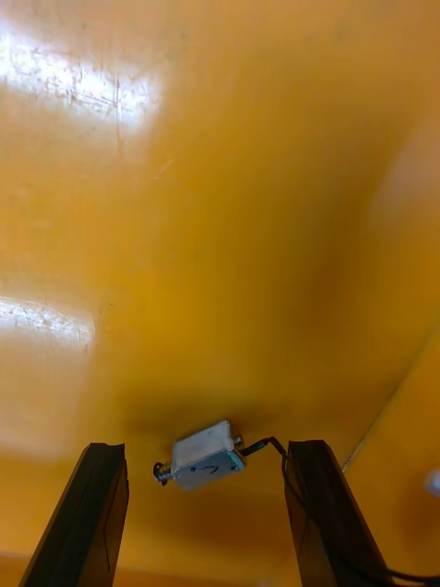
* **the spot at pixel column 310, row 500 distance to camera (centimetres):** 7.9
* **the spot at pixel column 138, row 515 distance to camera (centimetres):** 13.0
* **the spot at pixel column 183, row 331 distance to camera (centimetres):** 9.9
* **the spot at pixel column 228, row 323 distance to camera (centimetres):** 9.9
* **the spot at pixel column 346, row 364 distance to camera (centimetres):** 10.7
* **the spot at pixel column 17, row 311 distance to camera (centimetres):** 9.4
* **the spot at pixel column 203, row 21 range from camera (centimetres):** 7.1
